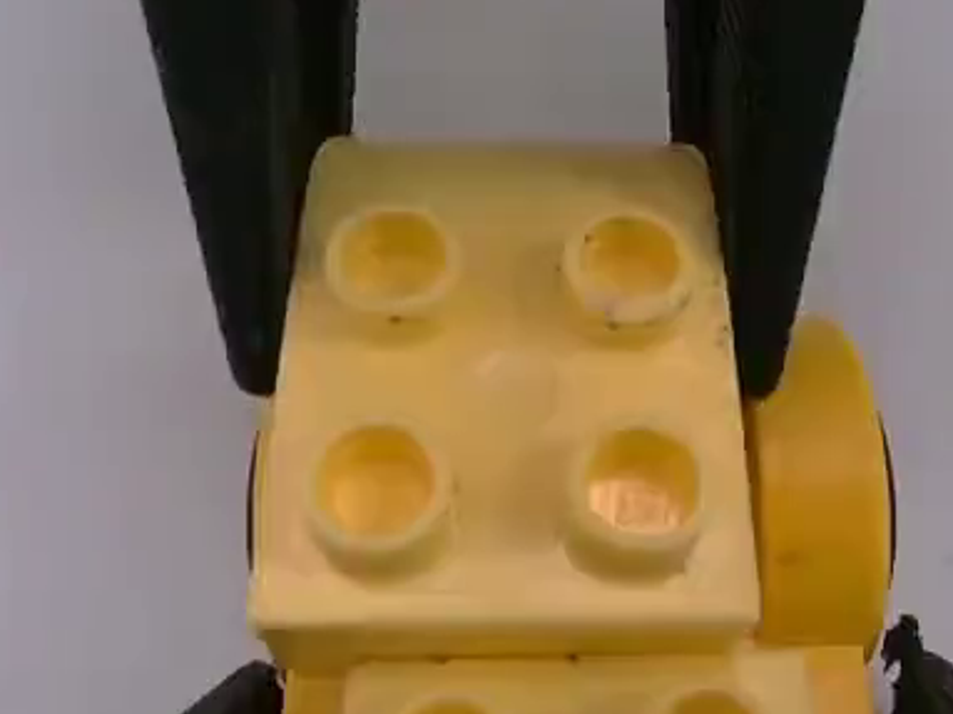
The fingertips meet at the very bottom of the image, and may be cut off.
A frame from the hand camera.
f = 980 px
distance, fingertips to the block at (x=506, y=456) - 0.04 meters.
